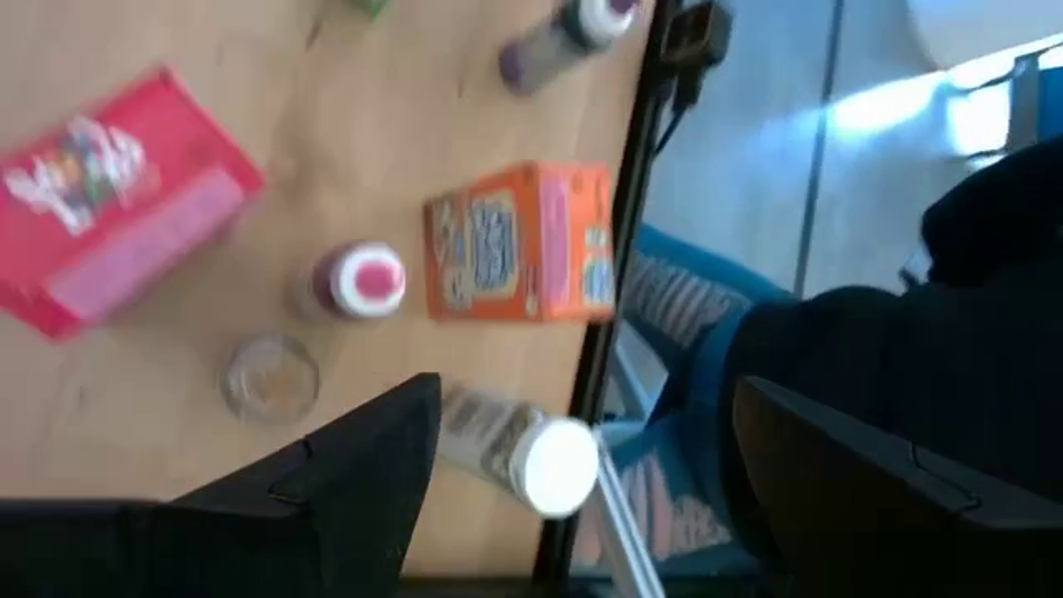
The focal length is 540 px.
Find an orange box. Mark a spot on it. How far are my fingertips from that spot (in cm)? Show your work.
Where the fingertips would meet: at (586, 398), depth ≈ 11.0 cm
Orange box: at (524, 241), depth ≈ 24.0 cm
Forward = object depth - fingertip depth = 24.0 - 11.0 = 13.0 cm
Right of the fingertips ≈ -1.6 cm
Down from the fingertips ≈ -4.7 cm
Total distance = √(forward² + right² + down²) = √(13.0² + (-1.6)² + (-4.7)²) = 13.9 cm
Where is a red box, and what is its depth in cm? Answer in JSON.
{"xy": [117, 198], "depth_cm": 14.6}
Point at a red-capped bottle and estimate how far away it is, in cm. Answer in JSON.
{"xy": [356, 284], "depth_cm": 20.9}
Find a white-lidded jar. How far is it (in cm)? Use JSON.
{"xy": [524, 452], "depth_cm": 24.9}
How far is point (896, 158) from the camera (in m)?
2.691
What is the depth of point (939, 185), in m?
3.011
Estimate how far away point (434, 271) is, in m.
0.318
